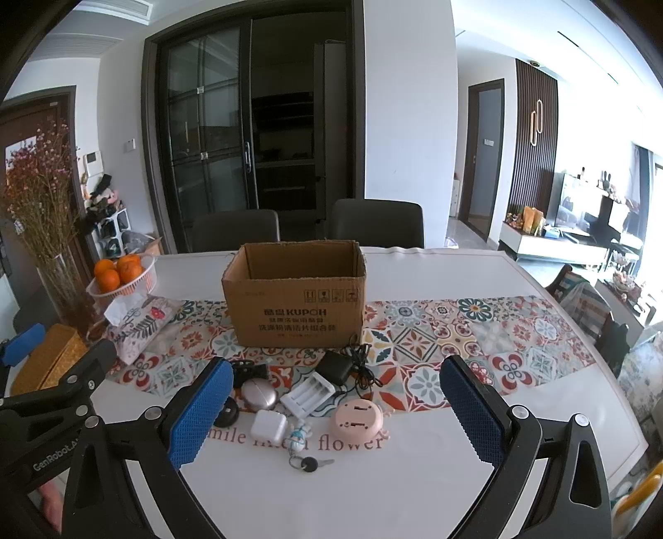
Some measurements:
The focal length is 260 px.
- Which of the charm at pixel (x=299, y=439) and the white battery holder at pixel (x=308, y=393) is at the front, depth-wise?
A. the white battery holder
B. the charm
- B
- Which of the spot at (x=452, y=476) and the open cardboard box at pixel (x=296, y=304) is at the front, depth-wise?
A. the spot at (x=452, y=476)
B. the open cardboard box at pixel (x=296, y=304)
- A
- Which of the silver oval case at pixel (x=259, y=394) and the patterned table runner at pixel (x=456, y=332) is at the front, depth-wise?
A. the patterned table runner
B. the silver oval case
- B
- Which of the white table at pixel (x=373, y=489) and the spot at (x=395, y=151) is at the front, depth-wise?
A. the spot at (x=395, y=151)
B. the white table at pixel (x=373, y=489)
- B
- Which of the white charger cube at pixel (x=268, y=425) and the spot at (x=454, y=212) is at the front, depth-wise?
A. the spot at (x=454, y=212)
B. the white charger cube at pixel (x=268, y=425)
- B
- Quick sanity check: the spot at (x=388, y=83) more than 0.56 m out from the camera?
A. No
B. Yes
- B
